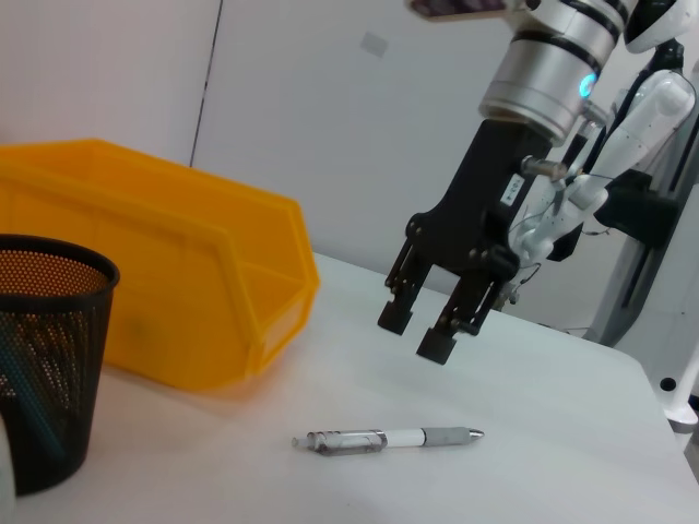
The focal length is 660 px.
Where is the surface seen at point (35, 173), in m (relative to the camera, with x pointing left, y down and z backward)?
(0.186, -0.056, -0.408)

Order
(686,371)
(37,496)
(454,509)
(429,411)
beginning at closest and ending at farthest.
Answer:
(37,496) < (454,509) < (429,411) < (686,371)

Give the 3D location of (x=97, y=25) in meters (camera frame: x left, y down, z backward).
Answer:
(0.222, -0.218, -0.610)

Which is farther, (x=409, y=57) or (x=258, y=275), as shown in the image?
(x=409, y=57)

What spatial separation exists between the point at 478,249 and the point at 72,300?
0.743ft

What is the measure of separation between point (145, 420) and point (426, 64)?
0.549m

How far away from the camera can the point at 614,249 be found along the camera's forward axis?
2353 millimetres

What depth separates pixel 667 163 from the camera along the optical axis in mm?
1814

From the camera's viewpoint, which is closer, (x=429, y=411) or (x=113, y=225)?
(x=113, y=225)

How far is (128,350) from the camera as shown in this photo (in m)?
0.431

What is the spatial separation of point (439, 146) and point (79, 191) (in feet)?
1.603

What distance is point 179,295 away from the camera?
0.408m

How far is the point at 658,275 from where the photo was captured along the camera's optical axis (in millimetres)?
1826

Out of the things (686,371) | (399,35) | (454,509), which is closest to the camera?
(454,509)

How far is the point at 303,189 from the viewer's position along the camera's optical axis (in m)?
0.848

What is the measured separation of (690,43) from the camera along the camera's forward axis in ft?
7.893

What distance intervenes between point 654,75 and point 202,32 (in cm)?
141.8

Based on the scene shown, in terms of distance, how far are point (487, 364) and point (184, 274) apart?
326 mm

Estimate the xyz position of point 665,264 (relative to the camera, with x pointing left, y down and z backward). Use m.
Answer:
(-0.870, -0.001, -1.808)

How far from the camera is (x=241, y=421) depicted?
419 mm

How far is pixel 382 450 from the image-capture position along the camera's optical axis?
429 millimetres

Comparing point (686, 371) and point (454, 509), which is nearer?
point (454, 509)

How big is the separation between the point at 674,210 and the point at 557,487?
5.109 ft
